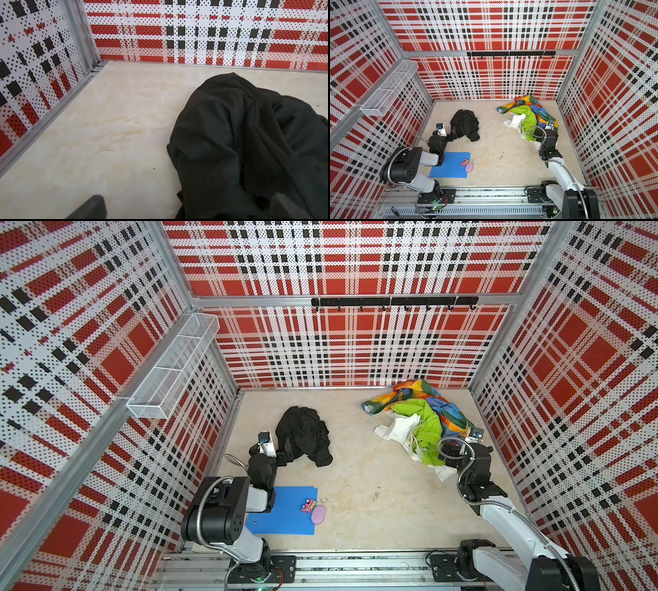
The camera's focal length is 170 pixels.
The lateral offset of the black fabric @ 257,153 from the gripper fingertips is 6 cm right.
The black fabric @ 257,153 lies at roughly 15 cm from the camera.
